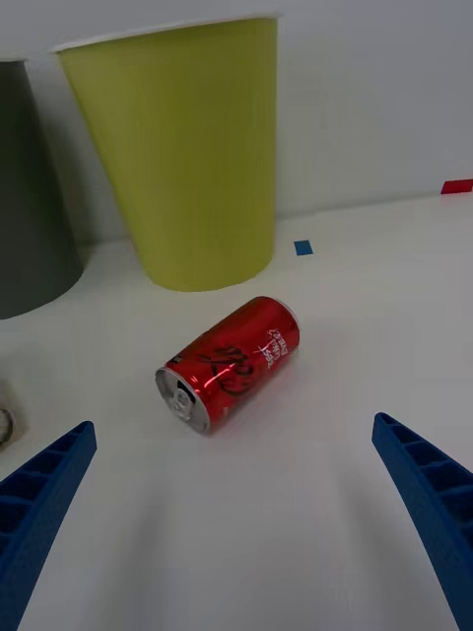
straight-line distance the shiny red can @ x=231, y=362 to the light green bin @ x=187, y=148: 19.2 centimetres
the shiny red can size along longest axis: 11.2 centimetres
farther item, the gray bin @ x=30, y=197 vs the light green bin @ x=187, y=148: The gray bin
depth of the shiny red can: 25.3 centimetres
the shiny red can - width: 5.7 centimetres
